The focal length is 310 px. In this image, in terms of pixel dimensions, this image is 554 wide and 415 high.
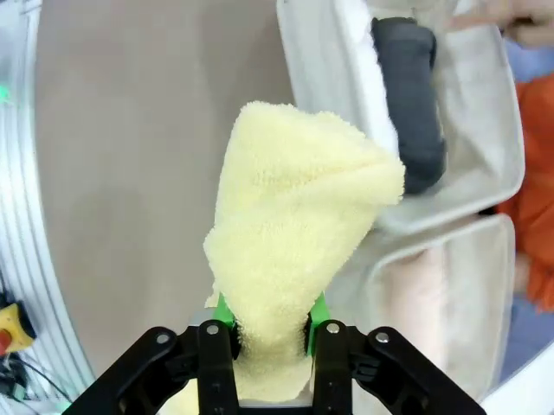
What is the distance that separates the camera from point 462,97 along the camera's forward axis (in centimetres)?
33.9

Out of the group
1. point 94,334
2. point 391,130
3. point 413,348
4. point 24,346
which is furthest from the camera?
point 24,346

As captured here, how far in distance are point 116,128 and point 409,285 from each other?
0.38m

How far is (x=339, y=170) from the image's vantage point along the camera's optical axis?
0.362 ft

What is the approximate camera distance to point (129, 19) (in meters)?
0.30

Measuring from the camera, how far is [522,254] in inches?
19.64

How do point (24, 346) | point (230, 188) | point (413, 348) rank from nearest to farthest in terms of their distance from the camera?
point (413, 348), point (230, 188), point (24, 346)

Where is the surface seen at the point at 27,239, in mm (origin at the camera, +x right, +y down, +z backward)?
(-428, 45, -417)

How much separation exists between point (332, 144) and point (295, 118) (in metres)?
0.02

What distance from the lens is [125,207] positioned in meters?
0.32

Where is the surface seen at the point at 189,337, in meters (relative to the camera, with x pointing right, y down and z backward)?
(-0.033, 0.046, -0.109)

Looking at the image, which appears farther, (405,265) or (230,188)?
(405,265)

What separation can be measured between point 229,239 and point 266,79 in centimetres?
27.4

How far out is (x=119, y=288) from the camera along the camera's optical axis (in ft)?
1.08

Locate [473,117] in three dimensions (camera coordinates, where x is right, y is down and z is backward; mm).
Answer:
(249, -123, -332)

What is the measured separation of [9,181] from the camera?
399 millimetres

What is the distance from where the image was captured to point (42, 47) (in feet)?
0.89

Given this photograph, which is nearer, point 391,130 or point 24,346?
point 391,130

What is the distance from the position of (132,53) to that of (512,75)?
439mm

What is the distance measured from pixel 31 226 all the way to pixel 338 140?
53.6 cm

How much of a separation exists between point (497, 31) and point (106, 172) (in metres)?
0.48

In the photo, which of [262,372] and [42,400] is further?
[42,400]

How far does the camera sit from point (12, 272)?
414mm
